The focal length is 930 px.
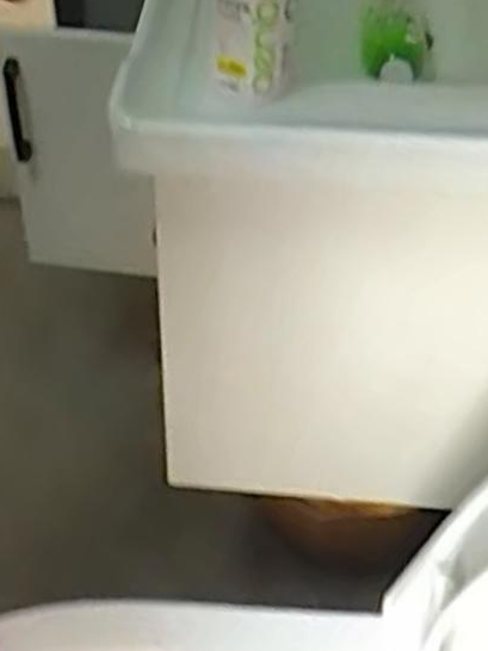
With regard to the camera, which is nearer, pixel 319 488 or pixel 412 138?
pixel 412 138

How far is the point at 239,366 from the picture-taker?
2.936 ft

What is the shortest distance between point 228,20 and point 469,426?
485 millimetres

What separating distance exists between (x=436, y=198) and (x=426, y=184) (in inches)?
0.98

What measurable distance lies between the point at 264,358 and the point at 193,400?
0.09 metres

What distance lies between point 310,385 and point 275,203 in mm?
276

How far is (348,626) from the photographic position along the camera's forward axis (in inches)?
34.23

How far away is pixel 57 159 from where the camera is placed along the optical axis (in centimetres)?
103.0

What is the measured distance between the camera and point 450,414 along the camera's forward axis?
0.94m

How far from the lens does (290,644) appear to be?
2.832 ft

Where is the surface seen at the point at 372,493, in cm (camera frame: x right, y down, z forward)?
(13.5, 17.4, 101.6)

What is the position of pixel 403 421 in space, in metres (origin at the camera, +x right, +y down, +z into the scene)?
(0.158, 0.093, 0.953)

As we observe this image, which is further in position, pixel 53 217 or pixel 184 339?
pixel 53 217

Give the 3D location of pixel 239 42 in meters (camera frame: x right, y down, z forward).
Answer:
(-0.003, -0.212, 0.683)

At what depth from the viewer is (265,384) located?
0.91 m

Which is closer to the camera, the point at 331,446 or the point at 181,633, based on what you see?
the point at 181,633

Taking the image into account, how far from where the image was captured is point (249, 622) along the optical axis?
86.9 centimetres

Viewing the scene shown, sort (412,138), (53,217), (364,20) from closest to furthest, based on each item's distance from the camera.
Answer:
(412,138) < (364,20) < (53,217)

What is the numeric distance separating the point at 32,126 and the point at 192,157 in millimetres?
417

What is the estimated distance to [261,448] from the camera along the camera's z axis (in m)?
0.99

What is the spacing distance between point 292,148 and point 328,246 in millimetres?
118

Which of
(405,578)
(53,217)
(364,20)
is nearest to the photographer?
(405,578)

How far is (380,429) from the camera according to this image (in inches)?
38.11
